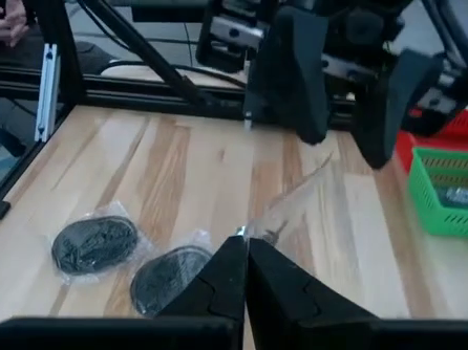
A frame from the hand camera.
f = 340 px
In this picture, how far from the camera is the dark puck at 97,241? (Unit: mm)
Looks like 390 mm.
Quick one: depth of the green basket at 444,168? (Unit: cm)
It's 45.8 cm away.
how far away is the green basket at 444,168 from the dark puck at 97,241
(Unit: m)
It's about 0.460 m.
